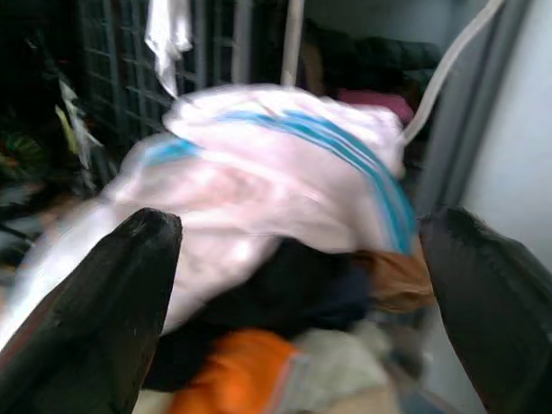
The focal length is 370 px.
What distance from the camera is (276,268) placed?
233 mm

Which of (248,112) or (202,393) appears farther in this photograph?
(248,112)

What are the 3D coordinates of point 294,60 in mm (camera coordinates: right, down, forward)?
(56, -440, 1092)

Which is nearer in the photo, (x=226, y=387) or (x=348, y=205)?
(x=226, y=387)

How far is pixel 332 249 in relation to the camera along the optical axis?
0.271 meters

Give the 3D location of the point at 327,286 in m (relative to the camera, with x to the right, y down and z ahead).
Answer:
(0.037, 0.058, 0.267)

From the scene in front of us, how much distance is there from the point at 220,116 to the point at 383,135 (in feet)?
0.472

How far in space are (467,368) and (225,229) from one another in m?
0.180

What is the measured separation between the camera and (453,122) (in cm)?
66.3

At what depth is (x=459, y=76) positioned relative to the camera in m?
0.634

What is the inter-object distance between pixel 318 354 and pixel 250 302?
0.215ft

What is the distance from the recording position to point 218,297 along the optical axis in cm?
22.9

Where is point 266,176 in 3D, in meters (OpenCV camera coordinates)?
(-0.007, -0.023, 0.271)

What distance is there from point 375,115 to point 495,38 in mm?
422

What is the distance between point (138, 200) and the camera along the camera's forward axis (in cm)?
26.0

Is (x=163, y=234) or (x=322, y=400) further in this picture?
(x=322, y=400)

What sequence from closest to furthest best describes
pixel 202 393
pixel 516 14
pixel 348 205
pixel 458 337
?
1. pixel 458 337
2. pixel 202 393
3. pixel 348 205
4. pixel 516 14

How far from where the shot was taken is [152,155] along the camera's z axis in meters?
0.281

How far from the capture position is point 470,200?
729 millimetres

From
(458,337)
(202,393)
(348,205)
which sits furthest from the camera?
(348,205)

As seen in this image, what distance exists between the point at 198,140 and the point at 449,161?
558 millimetres

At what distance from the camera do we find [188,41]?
1195mm

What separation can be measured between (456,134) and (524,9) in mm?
210
